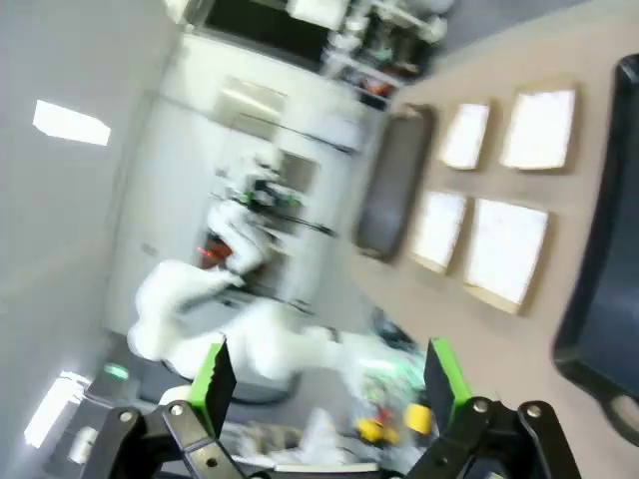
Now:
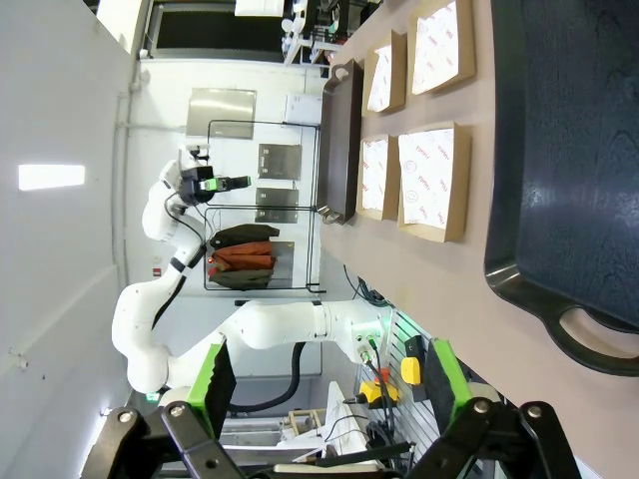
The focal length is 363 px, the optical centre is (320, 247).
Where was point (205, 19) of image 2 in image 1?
[256, 12]
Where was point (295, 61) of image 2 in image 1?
[334, 77]
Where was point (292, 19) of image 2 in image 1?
[342, 35]
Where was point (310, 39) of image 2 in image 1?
[357, 60]
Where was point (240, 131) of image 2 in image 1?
[263, 131]
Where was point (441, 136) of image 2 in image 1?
[530, 215]
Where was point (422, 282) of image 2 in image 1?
[470, 342]
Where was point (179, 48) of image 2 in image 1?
[223, 32]
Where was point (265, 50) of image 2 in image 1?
[303, 56]
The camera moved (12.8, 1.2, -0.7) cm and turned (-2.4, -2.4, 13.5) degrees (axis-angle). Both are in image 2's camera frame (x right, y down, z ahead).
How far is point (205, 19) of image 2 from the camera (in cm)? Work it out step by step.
In image 1: (256, 12)
Lens distortion: too large to triangulate
Estimated depth ≈ 383.2 cm
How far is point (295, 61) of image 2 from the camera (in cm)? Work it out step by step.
In image 1: (334, 77)
Lens distortion: too large to triangulate
Estimated depth ≈ 368.2 cm
